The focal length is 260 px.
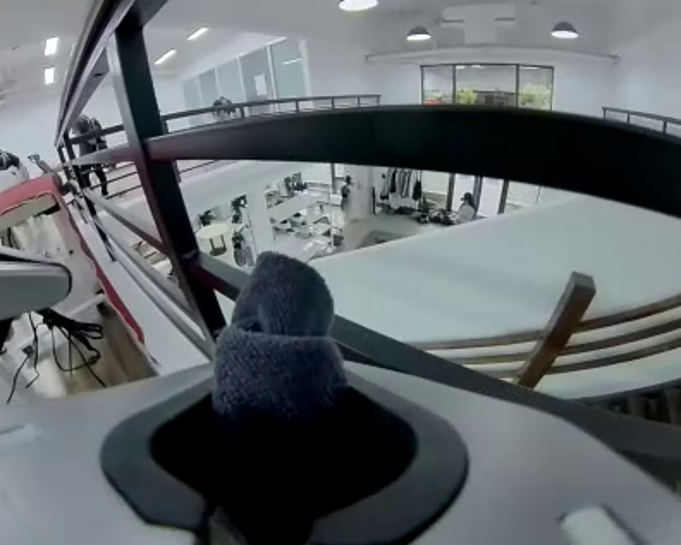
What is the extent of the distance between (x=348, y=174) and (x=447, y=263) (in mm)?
7195

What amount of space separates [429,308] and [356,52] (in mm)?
6600

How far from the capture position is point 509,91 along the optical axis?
5.193m

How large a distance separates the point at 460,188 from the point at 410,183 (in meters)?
1.504

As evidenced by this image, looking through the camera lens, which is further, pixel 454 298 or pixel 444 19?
pixel 444 19

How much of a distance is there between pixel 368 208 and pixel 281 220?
450.2cm

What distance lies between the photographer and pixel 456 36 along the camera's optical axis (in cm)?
463.0

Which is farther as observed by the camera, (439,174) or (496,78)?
(439,174)

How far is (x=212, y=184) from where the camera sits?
2976mm

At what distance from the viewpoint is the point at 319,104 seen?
4700mm

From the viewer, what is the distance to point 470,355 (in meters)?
2.013

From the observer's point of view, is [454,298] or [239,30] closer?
[454,298]

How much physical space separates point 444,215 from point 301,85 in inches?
210.53

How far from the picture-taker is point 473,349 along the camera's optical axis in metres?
1.965

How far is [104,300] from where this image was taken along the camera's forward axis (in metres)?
1.065

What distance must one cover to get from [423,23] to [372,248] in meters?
6.517

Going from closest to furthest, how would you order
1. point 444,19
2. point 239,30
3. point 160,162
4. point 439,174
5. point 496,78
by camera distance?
point 160,162
point 239,30
point 444,19
point 496,78
point 439,174

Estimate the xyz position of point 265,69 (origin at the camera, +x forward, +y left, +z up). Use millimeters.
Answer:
(4565, 1538, 4524)

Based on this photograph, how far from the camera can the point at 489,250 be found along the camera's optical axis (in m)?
1.578

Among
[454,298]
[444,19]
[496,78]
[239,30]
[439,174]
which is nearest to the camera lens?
[454,298]

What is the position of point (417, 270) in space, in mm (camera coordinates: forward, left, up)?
(1950, -570, 6)

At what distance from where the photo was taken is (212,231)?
6.824 meters

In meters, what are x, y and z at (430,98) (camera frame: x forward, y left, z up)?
(6.222, -2.688, 4.683)
